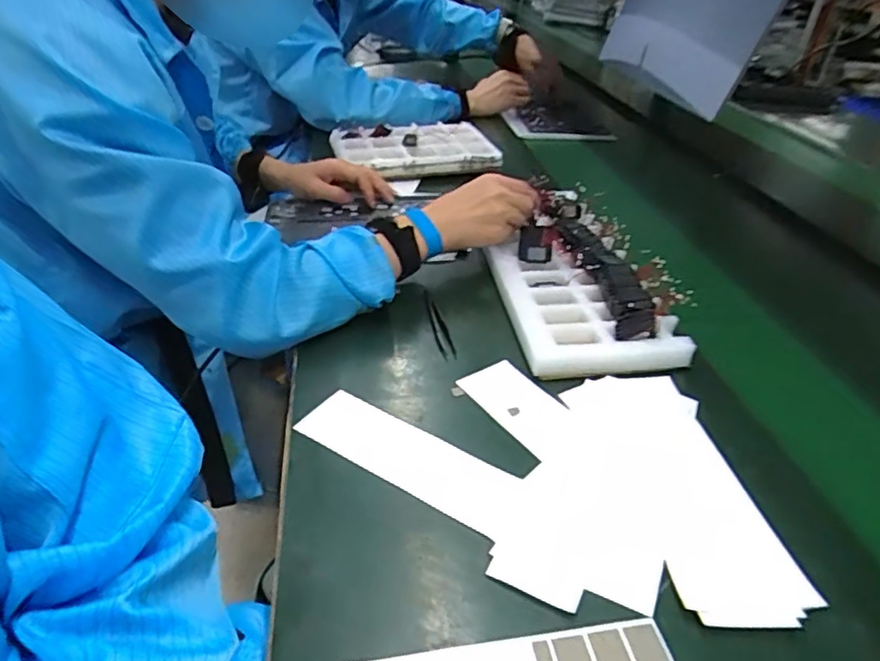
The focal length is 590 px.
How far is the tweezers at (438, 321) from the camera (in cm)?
60.5
